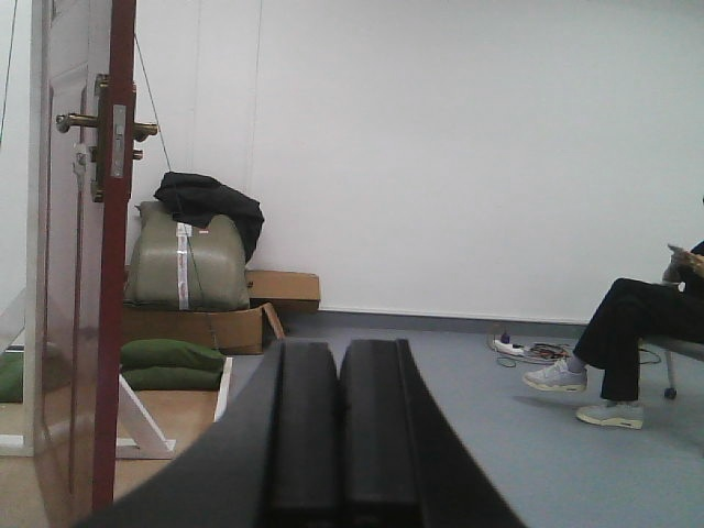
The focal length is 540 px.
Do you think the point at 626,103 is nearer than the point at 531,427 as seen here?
No

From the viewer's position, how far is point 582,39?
3.448m

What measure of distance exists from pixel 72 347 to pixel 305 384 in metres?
1.251

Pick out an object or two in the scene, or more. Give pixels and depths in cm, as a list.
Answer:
- power strip (510,348): 332.5 cm
- brown door (70,331): 120.5 cm

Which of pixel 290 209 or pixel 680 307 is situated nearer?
pixel 680 307

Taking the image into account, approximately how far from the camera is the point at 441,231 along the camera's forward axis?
3.503m

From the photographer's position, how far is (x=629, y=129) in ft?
11.780

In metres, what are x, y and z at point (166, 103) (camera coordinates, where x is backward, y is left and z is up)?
(-3.199, 1.006, 0.793)

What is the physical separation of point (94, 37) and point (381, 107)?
248.7 cm

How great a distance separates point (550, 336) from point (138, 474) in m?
2.877

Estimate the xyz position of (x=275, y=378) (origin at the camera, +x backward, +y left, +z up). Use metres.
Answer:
(-0.097, 0.011, -0.025)

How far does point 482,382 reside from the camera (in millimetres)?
2793

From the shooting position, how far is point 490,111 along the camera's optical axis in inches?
135.13

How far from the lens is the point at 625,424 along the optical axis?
2419 mm

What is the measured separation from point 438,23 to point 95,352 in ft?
9.713

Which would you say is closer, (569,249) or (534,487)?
(534,487)

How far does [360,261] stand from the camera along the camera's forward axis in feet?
11.367

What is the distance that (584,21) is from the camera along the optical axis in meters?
3.434
